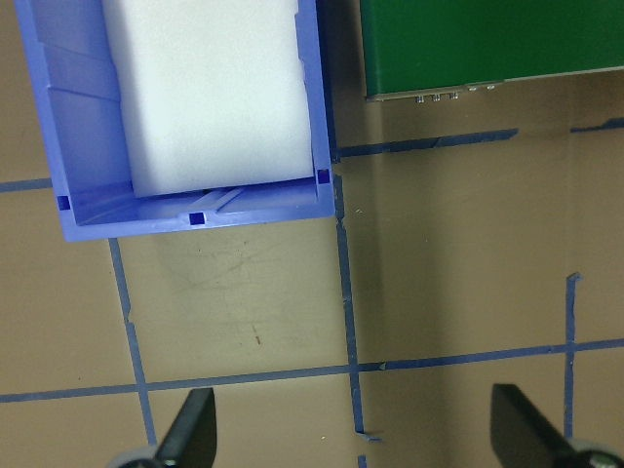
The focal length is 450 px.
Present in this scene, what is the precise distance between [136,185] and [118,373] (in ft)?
0.751

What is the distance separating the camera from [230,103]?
416 mm

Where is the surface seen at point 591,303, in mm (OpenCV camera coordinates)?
(297, 75, 485)

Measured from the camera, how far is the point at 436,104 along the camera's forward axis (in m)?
0.442

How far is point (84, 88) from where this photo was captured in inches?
14.15

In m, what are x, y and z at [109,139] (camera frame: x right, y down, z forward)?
(-0.180, -0.083, 0.394)

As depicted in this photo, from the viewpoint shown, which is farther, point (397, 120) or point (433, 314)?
point (433, 314)

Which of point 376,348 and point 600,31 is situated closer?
point 600,31

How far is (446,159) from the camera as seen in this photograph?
17.88 inches

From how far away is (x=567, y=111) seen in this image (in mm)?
442

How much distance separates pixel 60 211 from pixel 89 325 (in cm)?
21.6

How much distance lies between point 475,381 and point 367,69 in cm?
35.8

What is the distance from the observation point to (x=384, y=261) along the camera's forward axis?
1.573 ft

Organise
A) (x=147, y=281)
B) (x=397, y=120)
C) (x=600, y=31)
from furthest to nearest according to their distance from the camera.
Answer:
(x=147, y=281) > (x=397, y=120) > (x=600, y=31)

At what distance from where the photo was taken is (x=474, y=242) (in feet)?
1.551

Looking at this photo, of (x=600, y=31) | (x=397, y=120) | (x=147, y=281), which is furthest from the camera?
(x=147, y=281)

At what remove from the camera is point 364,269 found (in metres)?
0.481

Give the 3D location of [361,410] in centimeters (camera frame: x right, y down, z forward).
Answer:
(5.2, 20.3, 51.9)

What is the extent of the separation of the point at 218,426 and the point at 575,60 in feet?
1.692

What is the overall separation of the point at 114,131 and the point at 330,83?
0.205 meters

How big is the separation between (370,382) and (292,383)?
0.286ft

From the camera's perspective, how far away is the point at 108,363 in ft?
1.678

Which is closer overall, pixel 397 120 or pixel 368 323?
pixel 397 120
